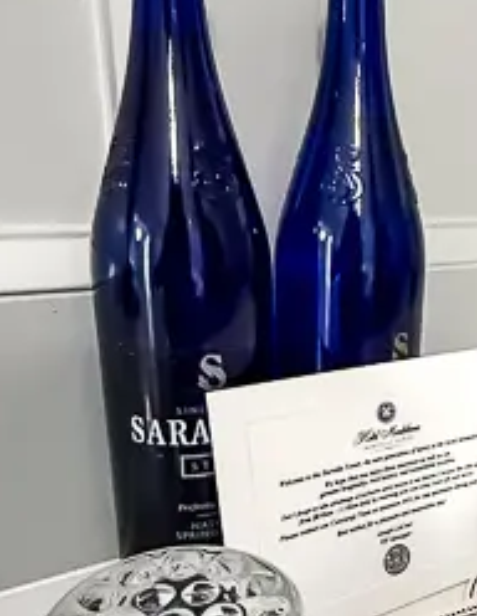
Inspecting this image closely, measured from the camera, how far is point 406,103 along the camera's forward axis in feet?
1.64

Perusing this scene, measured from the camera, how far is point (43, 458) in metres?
0.45

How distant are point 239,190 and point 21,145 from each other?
126 millimetres

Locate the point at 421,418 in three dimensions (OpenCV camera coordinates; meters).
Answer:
(0.10, 0.06, 0.38)

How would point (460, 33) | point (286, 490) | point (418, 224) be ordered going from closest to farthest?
point (286, 490), point (418, 224), point (460, 33)

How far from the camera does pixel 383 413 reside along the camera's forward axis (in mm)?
373

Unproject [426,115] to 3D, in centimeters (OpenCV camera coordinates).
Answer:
(14, -14, 51)

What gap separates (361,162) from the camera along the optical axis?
40cm

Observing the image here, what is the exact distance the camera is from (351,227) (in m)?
0.40

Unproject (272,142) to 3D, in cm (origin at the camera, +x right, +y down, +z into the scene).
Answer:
(2, -10, 46)

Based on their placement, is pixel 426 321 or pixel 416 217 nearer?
pixel 416 217

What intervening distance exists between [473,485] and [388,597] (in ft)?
0.28

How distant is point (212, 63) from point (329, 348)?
163 mm

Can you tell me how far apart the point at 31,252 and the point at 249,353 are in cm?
14

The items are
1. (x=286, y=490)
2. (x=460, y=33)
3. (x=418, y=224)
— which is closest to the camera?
(x=286, y=490)

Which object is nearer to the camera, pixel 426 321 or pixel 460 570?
pixel 460 570

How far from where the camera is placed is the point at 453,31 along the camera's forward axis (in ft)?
1.64

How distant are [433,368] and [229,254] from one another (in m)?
0.13

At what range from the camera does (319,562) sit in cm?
36

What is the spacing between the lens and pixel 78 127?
17.1 inches

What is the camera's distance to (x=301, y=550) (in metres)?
0.36

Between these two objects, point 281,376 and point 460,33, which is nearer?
point 281,376

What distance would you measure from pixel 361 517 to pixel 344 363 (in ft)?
0.29
